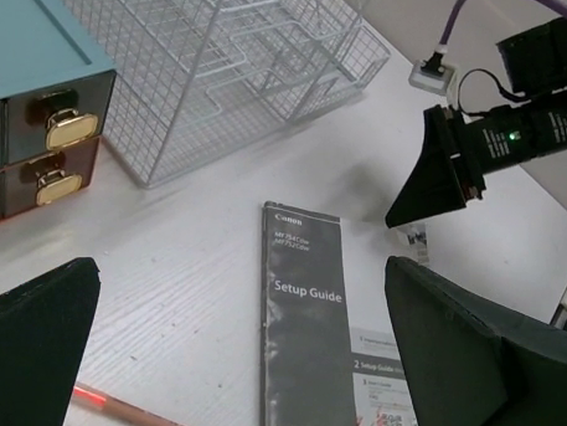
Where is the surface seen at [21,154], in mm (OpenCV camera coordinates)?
(-183, -41, 328)

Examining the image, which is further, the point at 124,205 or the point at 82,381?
the point at 124,205

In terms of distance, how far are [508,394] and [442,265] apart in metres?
0.533

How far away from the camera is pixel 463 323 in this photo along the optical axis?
9.3 centimetres

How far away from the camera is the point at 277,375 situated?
1.349ft

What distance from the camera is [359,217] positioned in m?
0.571

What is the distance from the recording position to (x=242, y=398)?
0.392 m

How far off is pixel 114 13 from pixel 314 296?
0.417 meters

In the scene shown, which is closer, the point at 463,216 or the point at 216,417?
the point at 216,417

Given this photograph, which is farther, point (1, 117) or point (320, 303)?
point (320, 303)

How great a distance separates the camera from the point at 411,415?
0.449m

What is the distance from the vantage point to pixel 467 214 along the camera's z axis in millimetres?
667

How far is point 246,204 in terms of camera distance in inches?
19.98

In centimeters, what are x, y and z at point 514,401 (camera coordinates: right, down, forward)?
(3.5, 2.9, 7.5)

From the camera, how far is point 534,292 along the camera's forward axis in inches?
24.92

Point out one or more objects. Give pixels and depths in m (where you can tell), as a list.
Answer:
- white wire-mesh rack (228, 21)
- booklet (300, 333): 0.443 m

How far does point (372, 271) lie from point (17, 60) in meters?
0.385

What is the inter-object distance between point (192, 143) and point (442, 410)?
0.455m
